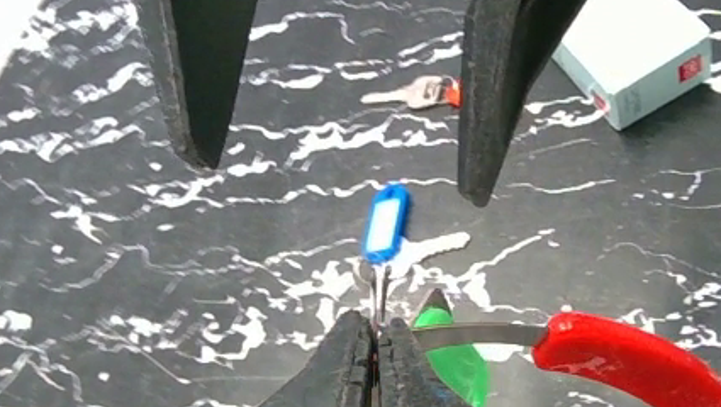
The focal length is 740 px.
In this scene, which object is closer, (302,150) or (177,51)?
(177,51)

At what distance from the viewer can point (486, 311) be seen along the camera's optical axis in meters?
0.349

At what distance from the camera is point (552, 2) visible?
0.152m

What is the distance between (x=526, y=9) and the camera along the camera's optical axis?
0.426 feet

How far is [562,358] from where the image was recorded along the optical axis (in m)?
0.158

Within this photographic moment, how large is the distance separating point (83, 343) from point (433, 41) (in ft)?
0.947

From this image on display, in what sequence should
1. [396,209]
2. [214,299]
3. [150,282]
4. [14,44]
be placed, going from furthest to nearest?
[14,44] → [150,282] → [214,299] → [396,209]

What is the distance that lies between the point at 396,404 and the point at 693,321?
0.829 ft

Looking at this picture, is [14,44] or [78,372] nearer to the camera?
[78,372]

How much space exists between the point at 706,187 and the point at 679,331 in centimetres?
7.3

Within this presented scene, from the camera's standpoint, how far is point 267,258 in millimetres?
429

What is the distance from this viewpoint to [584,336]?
0.156 meters

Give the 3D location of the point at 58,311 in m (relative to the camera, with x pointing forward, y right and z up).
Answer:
(0.483, -0.197, -0.071)

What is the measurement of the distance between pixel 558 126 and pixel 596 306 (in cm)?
10.8

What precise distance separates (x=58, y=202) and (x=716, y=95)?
0.444 m

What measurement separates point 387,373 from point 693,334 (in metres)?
0.239

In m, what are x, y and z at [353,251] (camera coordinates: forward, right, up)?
(0.404, -0.003, -0.027)

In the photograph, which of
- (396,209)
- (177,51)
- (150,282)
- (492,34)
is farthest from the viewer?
(150,282)

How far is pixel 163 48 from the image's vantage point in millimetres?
153

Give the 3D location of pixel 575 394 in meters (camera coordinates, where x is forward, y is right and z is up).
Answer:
(0.309, 0.093, -0.082)

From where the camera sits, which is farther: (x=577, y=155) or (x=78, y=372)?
(x=78, y=372)

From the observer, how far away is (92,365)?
444 millimetres

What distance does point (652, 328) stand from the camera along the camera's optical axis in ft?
1.018
